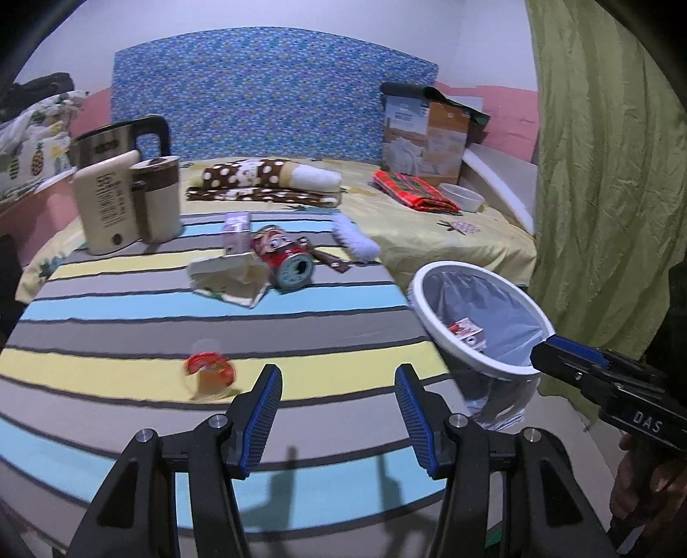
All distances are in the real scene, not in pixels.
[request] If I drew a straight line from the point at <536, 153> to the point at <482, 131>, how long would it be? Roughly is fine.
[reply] approx. 408 mm
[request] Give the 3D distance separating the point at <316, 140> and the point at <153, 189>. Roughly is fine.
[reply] approx. 1265 mm
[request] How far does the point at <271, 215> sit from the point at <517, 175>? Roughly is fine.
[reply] approx. 1142 mm
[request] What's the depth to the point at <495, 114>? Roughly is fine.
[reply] approx. 1000 mm
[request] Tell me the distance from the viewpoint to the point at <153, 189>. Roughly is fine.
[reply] approx. 295 mm
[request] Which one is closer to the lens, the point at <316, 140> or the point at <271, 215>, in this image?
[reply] the point at <271, 215>
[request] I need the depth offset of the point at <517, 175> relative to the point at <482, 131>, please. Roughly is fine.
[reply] approx. -185 mm
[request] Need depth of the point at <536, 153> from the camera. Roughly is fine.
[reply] approx. 840 mm
